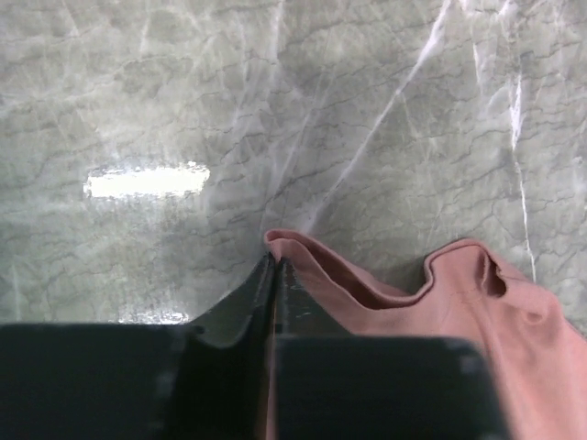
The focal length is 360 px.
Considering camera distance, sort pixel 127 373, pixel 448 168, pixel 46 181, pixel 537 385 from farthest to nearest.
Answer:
1. pixel 537 385
2. pixel 448 168
3. pixel 46 181
4. pixel 127 373

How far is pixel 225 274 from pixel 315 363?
0.124 metres

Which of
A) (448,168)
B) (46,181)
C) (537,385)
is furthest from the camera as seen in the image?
(537,385)

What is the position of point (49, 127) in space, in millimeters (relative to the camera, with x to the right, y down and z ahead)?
(-90, -35, 132)

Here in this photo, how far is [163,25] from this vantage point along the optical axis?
0.132 metres

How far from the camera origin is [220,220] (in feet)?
0.483

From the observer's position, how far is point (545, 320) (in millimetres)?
172

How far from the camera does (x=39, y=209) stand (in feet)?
0.446

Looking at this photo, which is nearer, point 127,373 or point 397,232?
point 127,373

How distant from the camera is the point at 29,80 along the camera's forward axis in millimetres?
128

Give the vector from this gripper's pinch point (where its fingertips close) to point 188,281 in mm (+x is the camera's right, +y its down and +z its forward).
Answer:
(-37, 7, 0)

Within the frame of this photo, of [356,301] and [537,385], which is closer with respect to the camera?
[356,301]

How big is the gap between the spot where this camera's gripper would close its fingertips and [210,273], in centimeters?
2.9

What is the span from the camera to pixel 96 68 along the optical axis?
0.429 ft

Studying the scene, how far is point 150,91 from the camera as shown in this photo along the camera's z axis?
0.135 meters

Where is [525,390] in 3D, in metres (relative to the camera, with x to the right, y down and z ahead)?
(0.118, 0.085, 0.179)

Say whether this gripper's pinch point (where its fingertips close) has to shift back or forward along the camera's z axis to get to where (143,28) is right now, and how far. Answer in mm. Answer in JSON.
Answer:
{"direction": "back", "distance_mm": 18}

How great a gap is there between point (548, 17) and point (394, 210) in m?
0.106

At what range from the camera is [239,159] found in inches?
5.68

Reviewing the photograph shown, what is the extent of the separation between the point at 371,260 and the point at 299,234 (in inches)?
1.40

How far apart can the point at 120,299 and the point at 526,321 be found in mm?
187

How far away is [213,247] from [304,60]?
3.30 inches

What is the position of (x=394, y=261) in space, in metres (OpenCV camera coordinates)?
(0.047, 0.018, 0.163)

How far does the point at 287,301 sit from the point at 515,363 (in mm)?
148

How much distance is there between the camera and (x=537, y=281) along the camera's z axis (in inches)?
6.95

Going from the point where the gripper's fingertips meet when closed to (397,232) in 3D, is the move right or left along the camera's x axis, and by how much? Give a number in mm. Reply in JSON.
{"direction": "right", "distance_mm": 53}

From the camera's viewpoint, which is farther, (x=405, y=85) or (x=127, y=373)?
(x=405, y=85)
